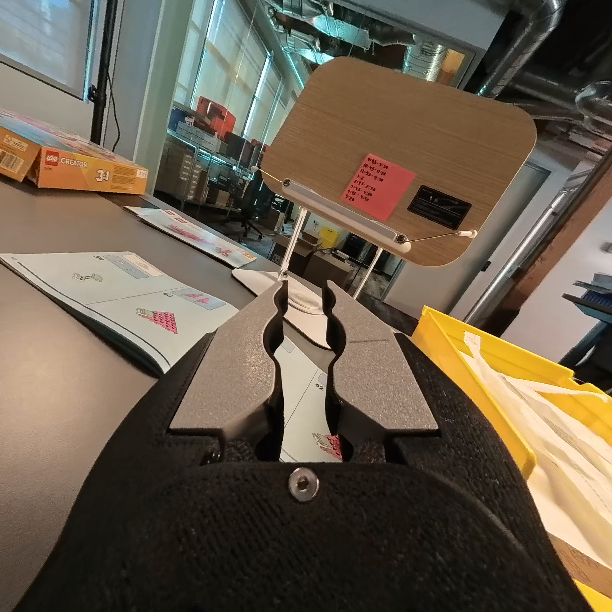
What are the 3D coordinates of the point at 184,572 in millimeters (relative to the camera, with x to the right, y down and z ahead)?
(-19, 42, 40)

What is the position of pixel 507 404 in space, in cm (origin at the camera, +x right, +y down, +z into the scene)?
(17.0, 8.4, 21.7)

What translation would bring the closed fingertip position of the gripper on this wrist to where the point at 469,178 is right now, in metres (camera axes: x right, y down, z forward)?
(0.217, -0.154, 0.186)

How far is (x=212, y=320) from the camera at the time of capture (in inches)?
10.38

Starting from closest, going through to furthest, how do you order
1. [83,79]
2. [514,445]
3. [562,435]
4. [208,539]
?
1. [208,539]
2. [514,445]
3. [562,435]
4. [83,79]

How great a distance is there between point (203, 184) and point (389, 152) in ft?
13.278

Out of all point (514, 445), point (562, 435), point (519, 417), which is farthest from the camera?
point (562, 435)

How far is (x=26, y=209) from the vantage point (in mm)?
315

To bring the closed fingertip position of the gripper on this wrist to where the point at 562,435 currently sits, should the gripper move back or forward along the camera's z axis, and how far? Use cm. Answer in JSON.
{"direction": "forward", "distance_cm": 7.8}

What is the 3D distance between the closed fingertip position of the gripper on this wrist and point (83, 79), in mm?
3915

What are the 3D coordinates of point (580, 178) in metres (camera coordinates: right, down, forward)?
(3.367, -1.569, 3.148)

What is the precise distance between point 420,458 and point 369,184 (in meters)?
0.386

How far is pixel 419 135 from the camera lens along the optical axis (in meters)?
0.361

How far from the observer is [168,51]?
2.770 metres

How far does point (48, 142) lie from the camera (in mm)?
389

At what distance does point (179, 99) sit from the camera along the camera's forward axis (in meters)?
3.487

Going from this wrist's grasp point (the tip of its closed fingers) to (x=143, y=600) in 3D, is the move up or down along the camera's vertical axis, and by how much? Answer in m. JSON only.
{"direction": "down", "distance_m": 0.057}

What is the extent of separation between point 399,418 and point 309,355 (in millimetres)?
248

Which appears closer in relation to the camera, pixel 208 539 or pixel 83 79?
pixel 208 539

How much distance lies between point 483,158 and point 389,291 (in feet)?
12.345

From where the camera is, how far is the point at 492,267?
11.501 ft

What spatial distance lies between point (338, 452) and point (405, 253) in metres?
0.263

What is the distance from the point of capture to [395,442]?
2.43 inches

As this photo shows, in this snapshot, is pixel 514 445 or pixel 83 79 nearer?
pixel 514 445

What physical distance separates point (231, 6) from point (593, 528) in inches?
218.77

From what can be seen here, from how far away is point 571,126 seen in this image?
9.232 feet

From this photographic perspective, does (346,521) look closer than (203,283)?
Yes
